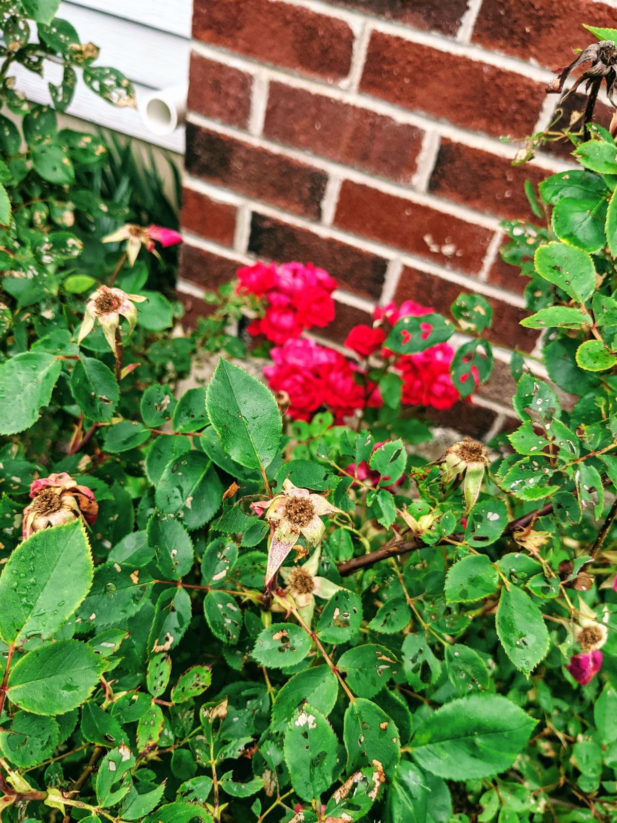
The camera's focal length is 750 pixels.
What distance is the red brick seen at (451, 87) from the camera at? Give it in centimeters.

Roughly 69.7cm.

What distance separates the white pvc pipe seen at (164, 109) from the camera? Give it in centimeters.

That's 85.7cm.

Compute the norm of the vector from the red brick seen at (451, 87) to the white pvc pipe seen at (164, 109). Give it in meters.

Around 0.342m, point to point.

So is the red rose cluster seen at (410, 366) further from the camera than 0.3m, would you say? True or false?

true

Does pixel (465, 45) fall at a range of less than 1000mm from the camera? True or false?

true

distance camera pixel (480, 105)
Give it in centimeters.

That's 69.5cm.

